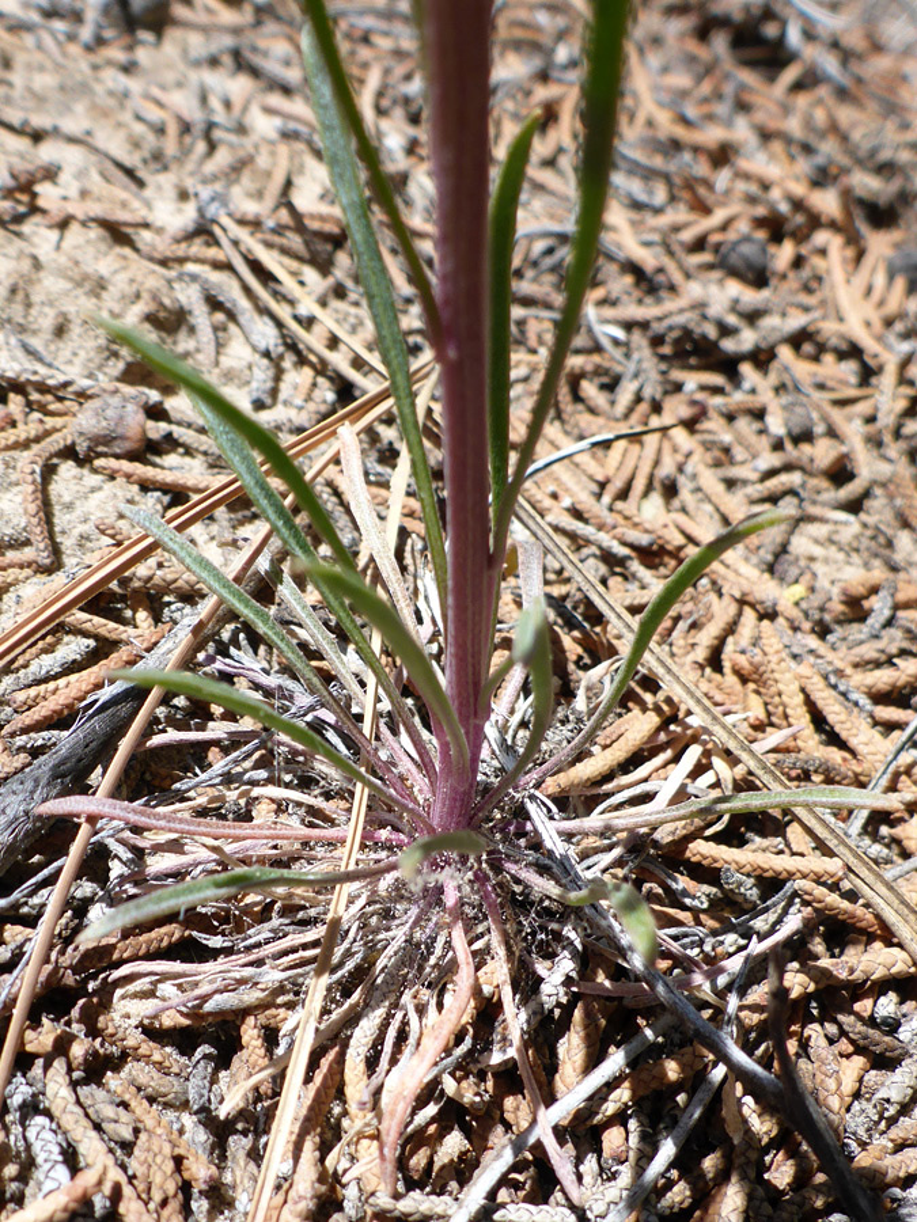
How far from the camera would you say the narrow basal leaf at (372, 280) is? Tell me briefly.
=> Roughly 2.5 inches.
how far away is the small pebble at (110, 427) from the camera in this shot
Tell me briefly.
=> Roughly 3.7 inches.
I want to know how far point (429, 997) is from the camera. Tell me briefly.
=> Close to 2.8 inches.
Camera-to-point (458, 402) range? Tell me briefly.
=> Roughly 2.1 inches.
